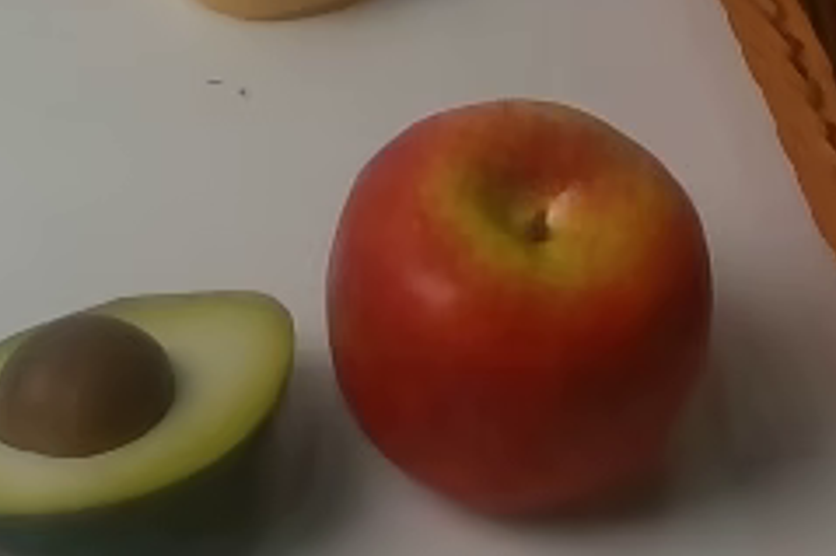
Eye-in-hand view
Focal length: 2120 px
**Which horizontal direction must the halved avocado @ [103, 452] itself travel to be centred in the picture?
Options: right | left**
right

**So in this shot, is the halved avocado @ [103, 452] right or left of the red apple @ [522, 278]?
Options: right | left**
left

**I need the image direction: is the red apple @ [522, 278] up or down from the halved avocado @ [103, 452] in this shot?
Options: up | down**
up

